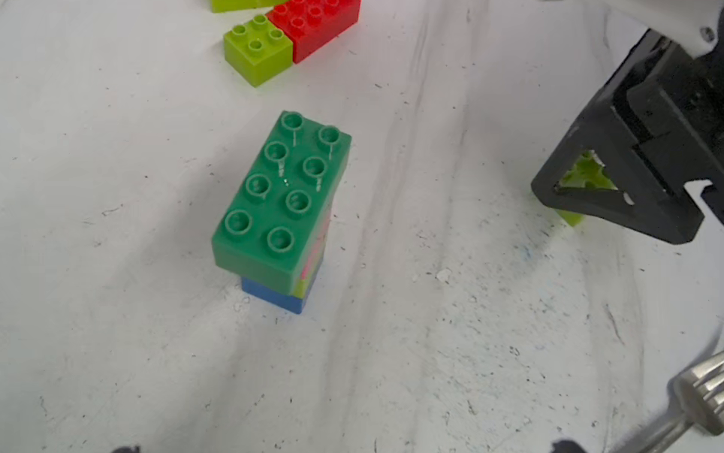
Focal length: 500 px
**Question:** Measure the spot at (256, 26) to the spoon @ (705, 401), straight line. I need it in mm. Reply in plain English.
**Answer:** roughly 299 millimetres

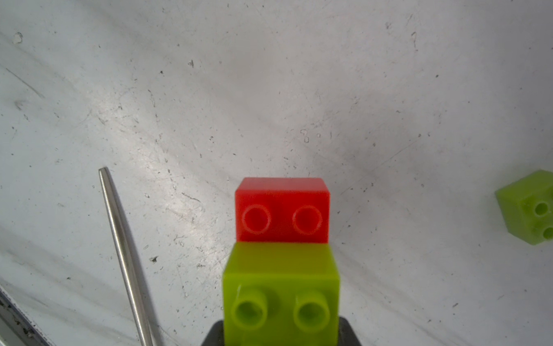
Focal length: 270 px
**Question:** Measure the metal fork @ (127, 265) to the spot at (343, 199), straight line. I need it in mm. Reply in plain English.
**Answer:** roughly 159 millimetres

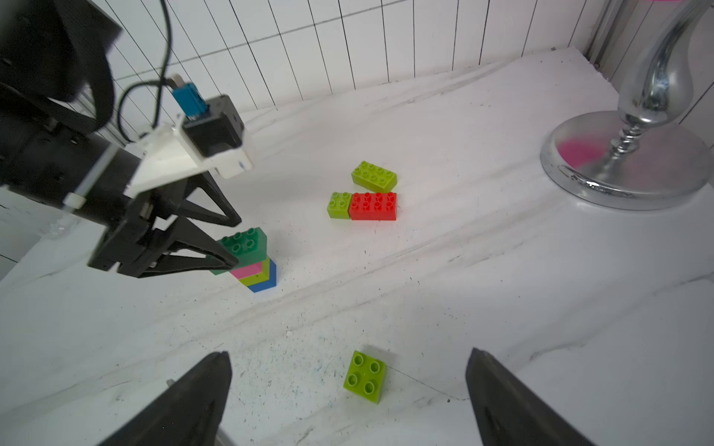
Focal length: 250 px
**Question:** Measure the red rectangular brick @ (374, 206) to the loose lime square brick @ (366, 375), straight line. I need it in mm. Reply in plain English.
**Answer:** roughly 189 millimetres

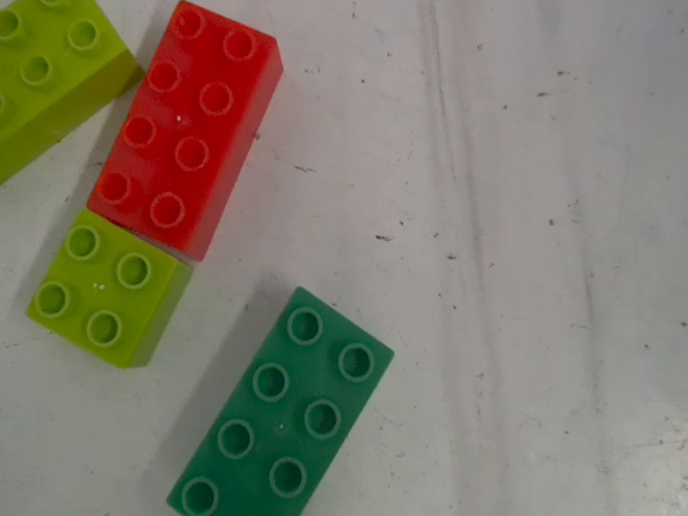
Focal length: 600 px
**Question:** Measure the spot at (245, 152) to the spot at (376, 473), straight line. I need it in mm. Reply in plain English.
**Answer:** roughly 94 millimetres

